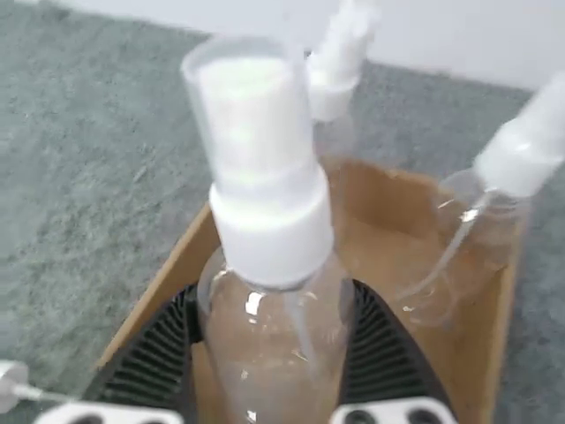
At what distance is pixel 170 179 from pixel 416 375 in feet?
0.970

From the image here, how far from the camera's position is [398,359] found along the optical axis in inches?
3.67

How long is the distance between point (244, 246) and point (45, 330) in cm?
22.1

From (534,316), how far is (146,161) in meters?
0.325

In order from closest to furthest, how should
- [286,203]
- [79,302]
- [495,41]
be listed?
[286,203], [79,302], [495,41]

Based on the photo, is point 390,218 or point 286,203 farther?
point 390,218

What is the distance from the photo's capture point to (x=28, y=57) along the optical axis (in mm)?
439

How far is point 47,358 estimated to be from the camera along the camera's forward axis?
0.780 ft

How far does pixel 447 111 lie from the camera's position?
1.308ft

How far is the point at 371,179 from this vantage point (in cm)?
28.9

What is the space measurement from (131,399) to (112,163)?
1.016 feet

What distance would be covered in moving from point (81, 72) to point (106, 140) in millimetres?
113

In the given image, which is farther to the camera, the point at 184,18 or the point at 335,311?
the point at 184,18

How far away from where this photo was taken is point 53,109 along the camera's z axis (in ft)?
1.288

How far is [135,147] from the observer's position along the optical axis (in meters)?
0.365

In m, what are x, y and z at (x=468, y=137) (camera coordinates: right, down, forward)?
(0.171, -0.073, 0.384)

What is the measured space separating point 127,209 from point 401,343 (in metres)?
0.278

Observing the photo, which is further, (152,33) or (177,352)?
(152,33)

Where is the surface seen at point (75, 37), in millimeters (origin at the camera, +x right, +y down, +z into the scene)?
(-248, -203, 461)

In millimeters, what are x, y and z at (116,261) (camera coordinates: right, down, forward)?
(-126, 35, 290)

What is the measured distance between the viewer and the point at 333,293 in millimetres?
115

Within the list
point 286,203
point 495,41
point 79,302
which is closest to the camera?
point 286,203

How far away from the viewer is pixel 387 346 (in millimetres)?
99
